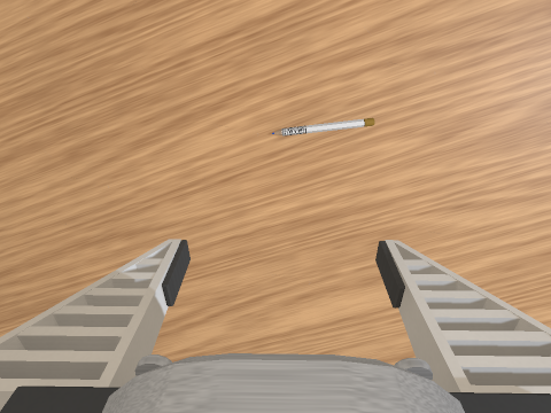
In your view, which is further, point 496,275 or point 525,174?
point 496,275

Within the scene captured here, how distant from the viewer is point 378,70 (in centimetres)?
31.5

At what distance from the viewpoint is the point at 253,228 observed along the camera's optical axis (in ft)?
1.217

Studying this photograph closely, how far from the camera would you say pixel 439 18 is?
299 millimetres

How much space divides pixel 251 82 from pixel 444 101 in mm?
192

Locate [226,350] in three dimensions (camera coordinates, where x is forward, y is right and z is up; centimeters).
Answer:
(42.1, -6.3, -18.6)

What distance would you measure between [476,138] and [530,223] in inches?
4.44

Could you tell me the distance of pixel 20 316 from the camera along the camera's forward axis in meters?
0.428

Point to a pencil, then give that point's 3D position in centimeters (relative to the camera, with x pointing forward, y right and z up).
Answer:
(325, 126), at (32.6, 5.0, 8.0)

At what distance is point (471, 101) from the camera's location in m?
0.317

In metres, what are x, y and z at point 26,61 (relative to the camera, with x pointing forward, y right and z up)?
(0.336, -0.259, 0.151)

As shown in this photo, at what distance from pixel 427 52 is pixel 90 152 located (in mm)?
364

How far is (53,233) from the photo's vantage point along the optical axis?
0.390 metres

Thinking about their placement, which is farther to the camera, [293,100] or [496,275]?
[496,275]

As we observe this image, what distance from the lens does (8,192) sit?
1.244 ft

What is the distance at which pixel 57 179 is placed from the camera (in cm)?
37.0

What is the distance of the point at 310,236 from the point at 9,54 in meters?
0.372

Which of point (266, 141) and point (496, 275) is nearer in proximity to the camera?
point (266, 141)
